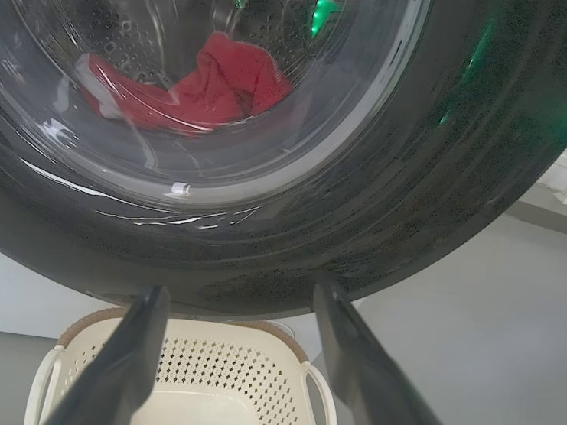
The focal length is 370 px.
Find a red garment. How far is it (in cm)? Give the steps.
Pixel: (236, 85)
Edge pixels: (90, 103), (278, 69)
Span in the image = sqrt((278 - 90)^2 + (103 - 69)^2) = 191 px
Real span ≈ 17.9 cm
Depth = focal length * real span / span in the image = 370 * 17.9 / 191 = 34.7 cm
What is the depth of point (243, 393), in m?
0.508
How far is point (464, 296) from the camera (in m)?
0.856
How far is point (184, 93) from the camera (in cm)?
36.2
